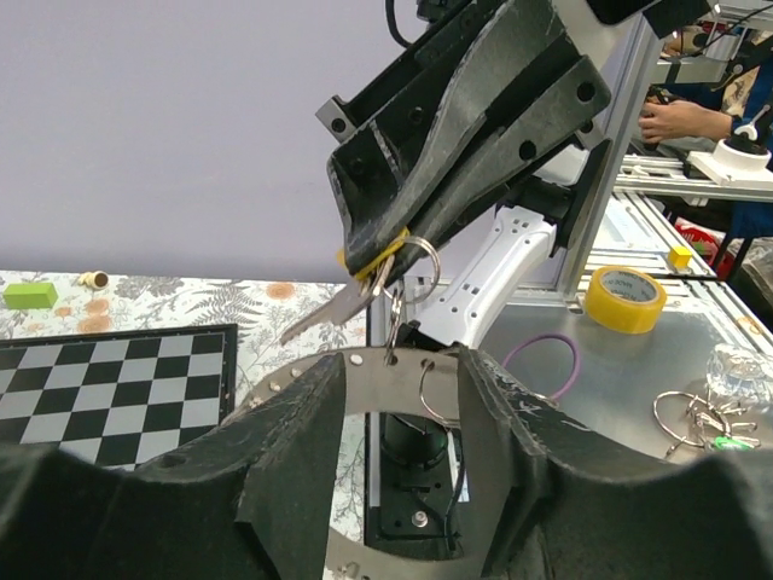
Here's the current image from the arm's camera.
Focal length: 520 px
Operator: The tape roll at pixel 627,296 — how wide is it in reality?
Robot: about 10.0 centimetres
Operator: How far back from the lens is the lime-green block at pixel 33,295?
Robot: about 66.5 centimetres
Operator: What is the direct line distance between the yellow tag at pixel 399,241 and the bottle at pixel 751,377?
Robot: about 63.8 centimetres
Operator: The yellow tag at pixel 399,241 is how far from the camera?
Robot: about 15.4 centimetres
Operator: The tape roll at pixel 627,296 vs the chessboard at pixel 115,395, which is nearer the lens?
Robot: the chessboard
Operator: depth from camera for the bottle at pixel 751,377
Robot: about 62.1 centimetres
